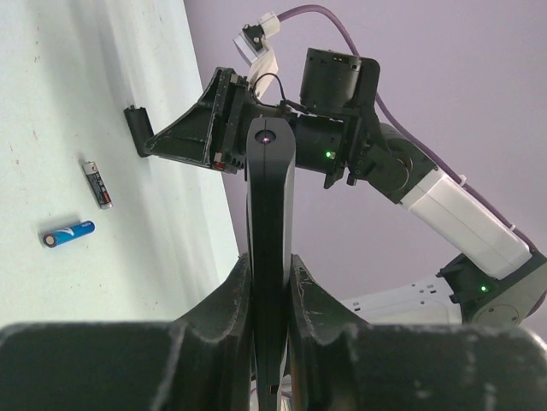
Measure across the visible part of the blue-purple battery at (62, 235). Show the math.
Actual size ~ 4.2 cm
Endpoints: (43, 242), (94, 225)
Apparent size = sqrt((94 - 43)**2 + (242 - 225)**2) = 54 px
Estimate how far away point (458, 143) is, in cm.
74.0
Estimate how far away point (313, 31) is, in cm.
74.9
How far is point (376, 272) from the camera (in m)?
0.786
